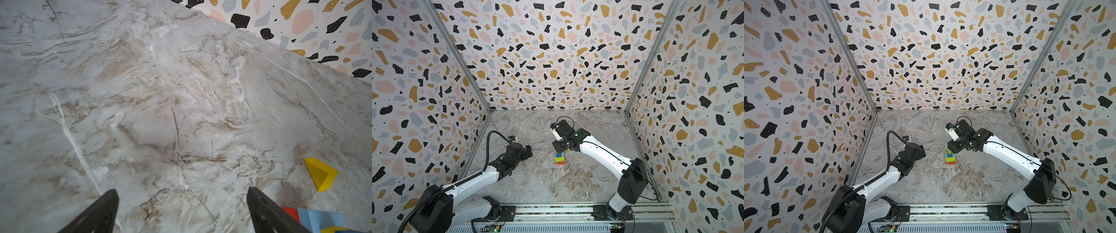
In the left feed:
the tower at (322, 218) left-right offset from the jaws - Right: 18.9 cm
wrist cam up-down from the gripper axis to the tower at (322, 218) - Down: 10.1 cm
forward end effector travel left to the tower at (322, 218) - 4.0 cm
